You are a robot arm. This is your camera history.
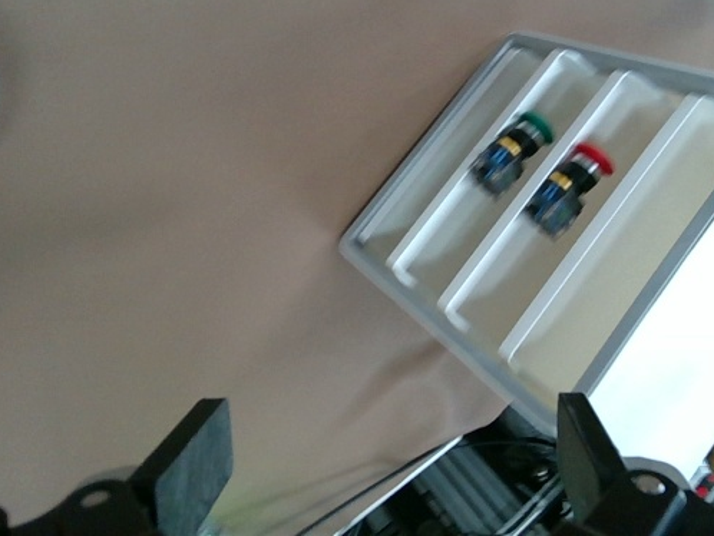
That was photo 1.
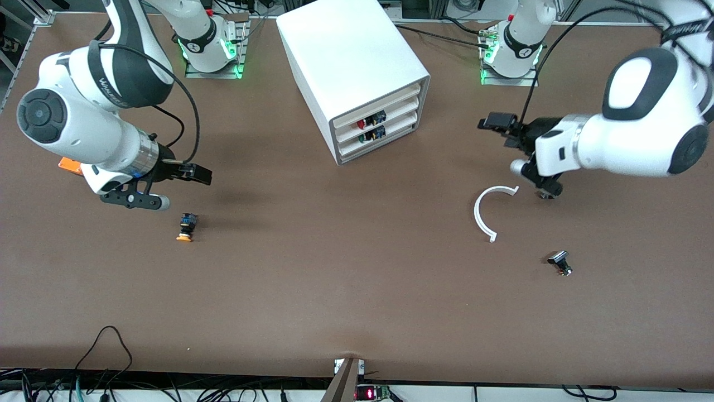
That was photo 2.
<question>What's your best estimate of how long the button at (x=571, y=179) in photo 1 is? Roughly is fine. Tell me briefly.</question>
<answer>Somewhere around 3 inches.</answer>
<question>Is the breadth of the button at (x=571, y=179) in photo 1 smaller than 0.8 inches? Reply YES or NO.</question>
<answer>NO</answer>
